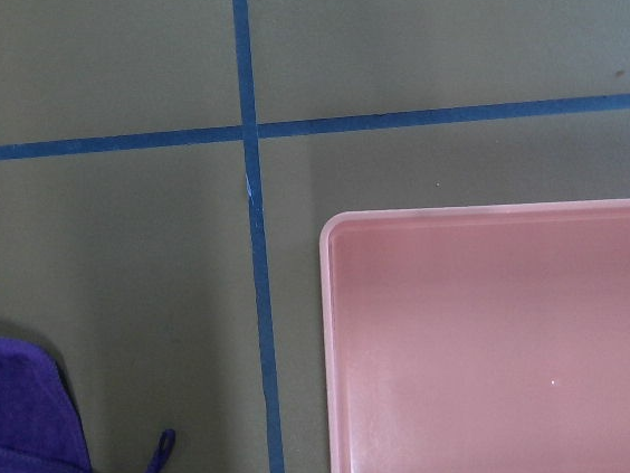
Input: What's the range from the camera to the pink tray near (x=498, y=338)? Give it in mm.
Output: 357 mm
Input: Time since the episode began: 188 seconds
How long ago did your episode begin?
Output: 188 seconds ago
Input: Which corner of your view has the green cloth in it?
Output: The cloth is purple, at the bottom left.
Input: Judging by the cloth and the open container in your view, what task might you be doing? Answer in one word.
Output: Tidying
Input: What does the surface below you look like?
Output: It is a flat, grey-brown surface marked with crossing blue lines.
